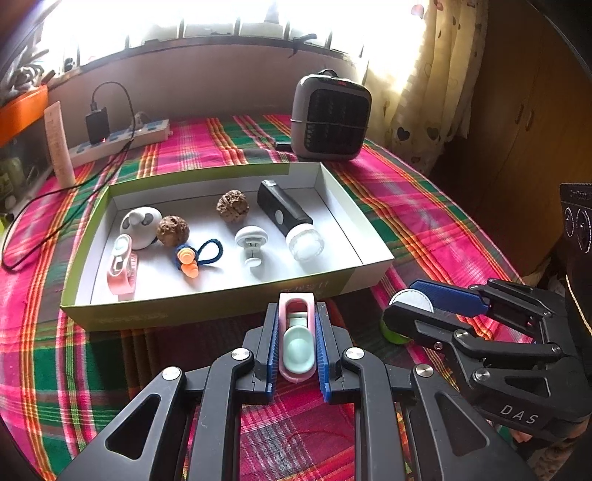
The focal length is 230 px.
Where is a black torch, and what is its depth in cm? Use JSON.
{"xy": [286, 218], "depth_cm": 19.2}
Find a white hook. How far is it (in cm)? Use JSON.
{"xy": [251, 242], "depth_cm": 17.1}
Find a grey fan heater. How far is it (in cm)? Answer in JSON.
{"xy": [329, 116], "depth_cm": 27.7}
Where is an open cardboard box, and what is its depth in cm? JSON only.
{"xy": [374, 265], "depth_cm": 15.3}
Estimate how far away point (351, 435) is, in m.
0.103
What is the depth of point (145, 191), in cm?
19.4
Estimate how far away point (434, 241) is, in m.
0.245
